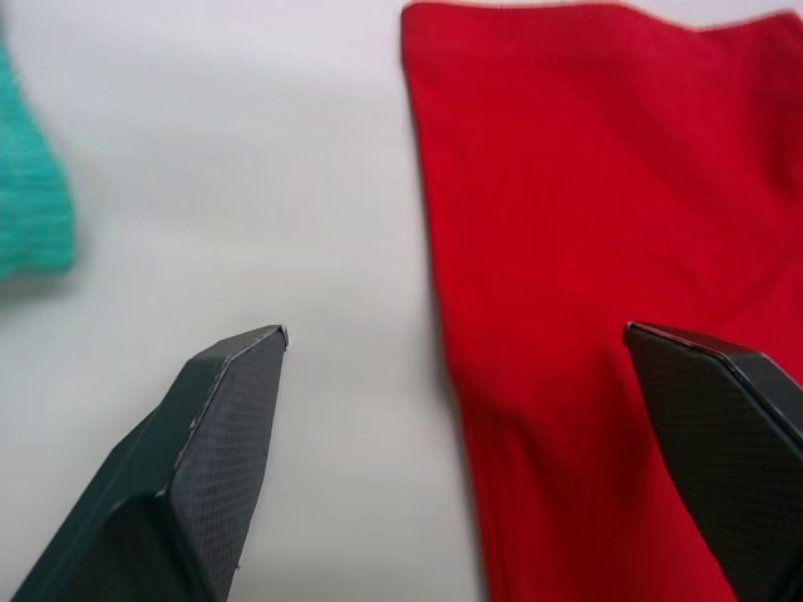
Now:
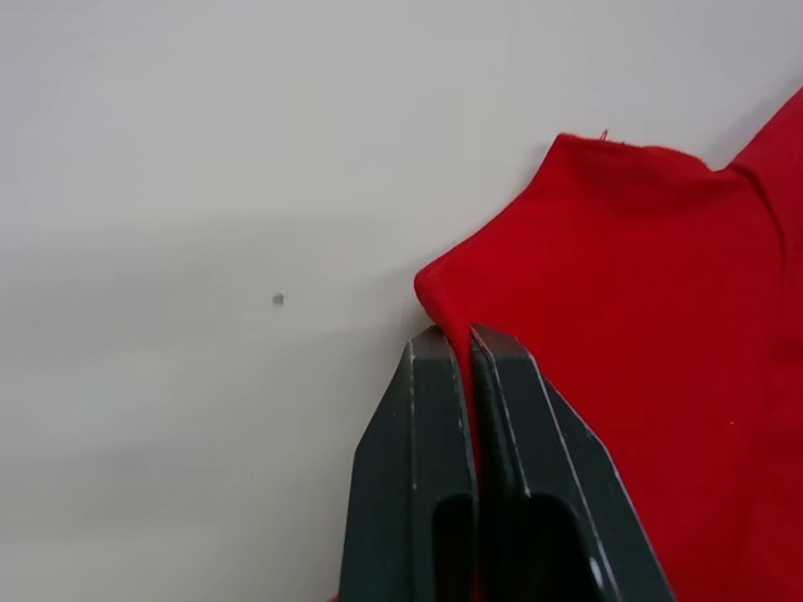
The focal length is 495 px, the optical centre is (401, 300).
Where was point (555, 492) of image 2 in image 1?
on the gripper
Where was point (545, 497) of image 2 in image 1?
on the gripper
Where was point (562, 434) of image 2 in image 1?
on the gripper
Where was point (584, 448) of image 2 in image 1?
on the gripper
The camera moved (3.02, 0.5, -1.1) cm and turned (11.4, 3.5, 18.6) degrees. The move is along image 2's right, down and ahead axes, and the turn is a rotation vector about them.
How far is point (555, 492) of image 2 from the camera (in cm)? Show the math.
Same point in image 1: it moves with the camera, so can't triangulate
Depth ≈ 5.6 cm
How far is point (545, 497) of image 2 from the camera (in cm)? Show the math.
Same point in image 1: it moves with the camera, so can't triangulate
Depth ≈ 5.6 cm
